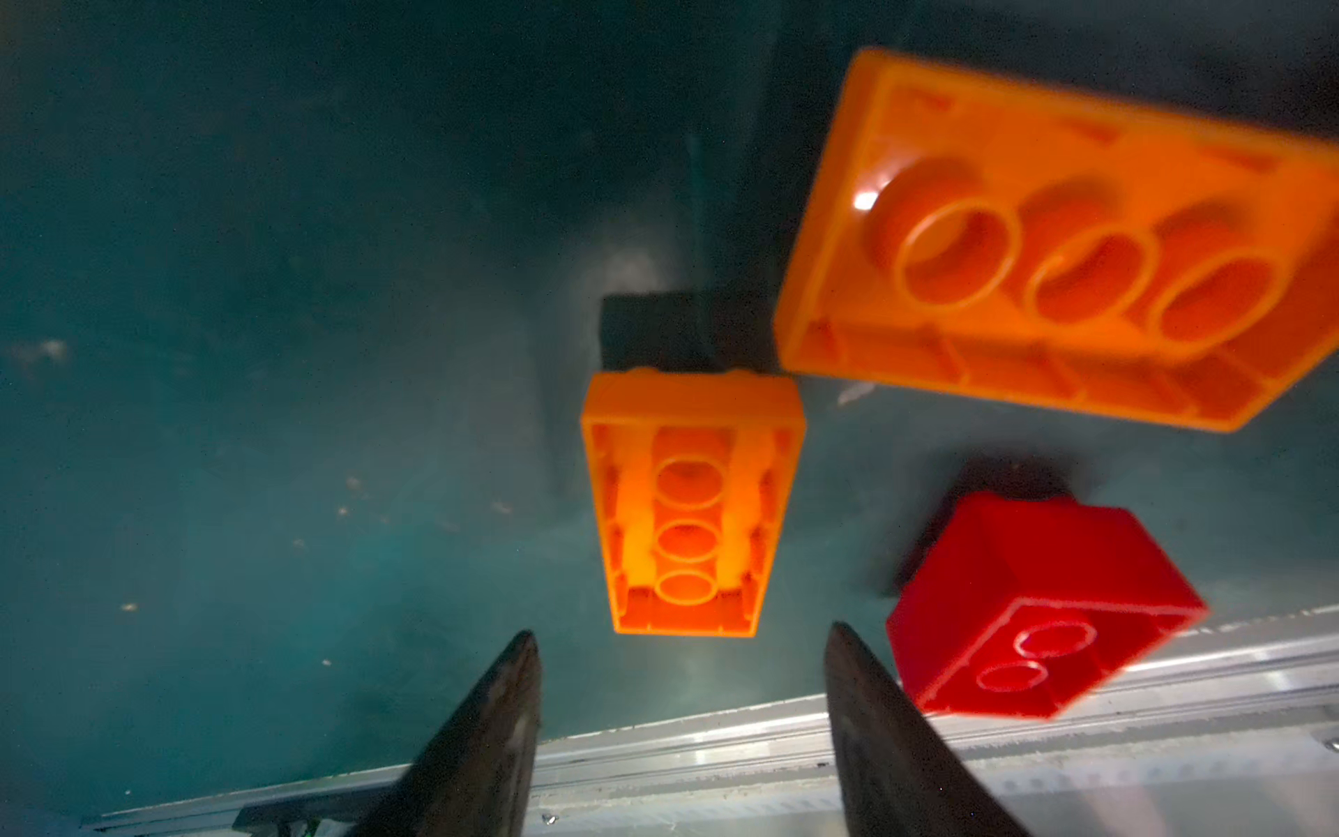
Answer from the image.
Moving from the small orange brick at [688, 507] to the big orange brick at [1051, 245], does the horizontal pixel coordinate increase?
yes
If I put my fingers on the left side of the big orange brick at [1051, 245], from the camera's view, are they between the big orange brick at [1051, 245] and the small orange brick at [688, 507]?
yes
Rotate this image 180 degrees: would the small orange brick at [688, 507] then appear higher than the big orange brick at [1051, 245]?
yes
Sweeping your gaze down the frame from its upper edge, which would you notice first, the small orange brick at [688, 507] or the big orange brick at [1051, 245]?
the big orange brick
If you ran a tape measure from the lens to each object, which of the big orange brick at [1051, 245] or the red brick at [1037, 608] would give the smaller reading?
the big orange brick
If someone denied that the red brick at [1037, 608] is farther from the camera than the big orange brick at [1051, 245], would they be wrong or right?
wrong
